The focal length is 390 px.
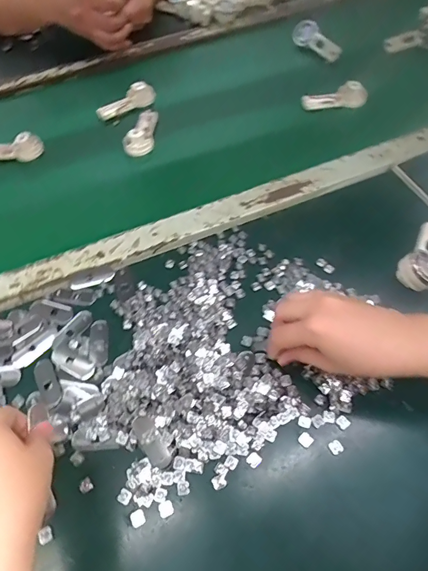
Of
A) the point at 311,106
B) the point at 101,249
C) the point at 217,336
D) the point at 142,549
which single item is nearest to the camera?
the point at 142,549

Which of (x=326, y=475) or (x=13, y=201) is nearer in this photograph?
(x=326, y=475)

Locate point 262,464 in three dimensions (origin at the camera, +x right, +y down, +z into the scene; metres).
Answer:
(0.042, 0.154, 0.339)

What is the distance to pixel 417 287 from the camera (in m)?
0.402

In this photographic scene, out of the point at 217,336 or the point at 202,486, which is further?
the point at 217,336

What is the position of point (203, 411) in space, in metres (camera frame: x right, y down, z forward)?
(-0.010, 0.115, 0.361)

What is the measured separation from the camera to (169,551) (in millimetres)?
309

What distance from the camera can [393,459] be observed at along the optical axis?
1.099 feet

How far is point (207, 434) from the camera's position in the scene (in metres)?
0.352

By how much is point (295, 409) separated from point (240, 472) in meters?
0.073

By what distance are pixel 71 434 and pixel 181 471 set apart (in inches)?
4.19

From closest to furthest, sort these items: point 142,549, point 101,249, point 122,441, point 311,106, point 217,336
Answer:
point 142,549
point 122,441
point 217,336
point 101,249
point 311,106

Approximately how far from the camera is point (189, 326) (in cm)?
40.8

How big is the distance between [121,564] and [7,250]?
528 millimetres

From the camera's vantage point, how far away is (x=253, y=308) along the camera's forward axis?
1.385 ft

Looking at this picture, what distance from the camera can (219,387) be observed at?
1.216 feet

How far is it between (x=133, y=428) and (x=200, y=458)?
0.066m

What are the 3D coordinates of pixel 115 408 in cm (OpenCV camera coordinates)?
(-9.2, 11.4, 36.9)

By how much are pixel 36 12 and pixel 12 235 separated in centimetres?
38.3

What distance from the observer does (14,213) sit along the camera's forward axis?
64.3cm

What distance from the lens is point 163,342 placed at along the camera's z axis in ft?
1.304

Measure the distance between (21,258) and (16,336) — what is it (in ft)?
1.002

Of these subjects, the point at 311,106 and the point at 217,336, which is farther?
the point at 311,106
